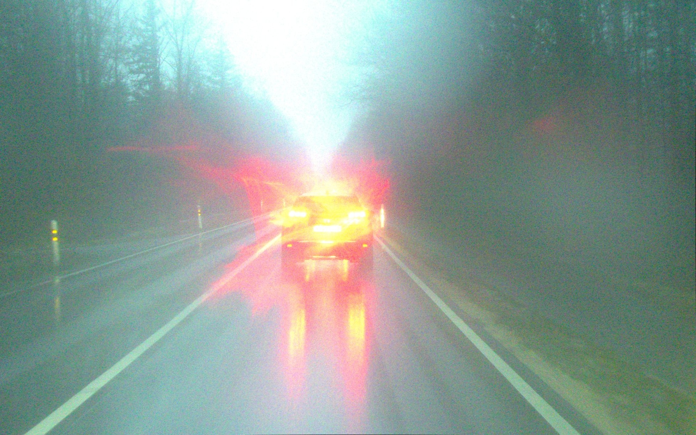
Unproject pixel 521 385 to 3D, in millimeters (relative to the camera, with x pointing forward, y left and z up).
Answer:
(10148, -1436, -1396)

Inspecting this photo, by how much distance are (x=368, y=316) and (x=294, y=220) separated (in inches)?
85.6

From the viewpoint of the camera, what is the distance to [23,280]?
2337 centimetres

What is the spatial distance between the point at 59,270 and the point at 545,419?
20.3 metres

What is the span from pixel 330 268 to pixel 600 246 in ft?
57.5

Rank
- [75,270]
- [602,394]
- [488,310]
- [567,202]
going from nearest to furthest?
1. [602,394]
2. [488,310]
3. [75,270]
4. [567,202]

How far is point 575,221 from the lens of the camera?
40035mm

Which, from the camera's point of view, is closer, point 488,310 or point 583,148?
point 488,310

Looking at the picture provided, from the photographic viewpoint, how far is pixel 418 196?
22428 mm

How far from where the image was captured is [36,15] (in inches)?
1420

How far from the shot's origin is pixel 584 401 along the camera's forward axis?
30.7ft

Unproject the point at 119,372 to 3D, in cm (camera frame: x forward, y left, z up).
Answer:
(1047, 191, -133)

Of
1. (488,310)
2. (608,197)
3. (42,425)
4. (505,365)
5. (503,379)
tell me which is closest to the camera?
(42,425)

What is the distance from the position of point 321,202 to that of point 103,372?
12.7 m

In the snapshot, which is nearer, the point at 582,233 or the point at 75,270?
the point at 75,270

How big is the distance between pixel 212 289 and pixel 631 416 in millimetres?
10269

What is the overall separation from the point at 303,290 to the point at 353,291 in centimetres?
91

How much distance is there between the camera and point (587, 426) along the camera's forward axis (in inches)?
321

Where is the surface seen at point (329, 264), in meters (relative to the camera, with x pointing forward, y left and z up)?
(22.54, 0.29, -0.92)

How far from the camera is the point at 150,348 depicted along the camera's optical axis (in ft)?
39.6

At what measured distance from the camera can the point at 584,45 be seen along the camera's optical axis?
124ft

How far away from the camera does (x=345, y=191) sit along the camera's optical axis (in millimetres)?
22412

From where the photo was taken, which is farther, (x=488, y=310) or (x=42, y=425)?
(x=488, y=310)
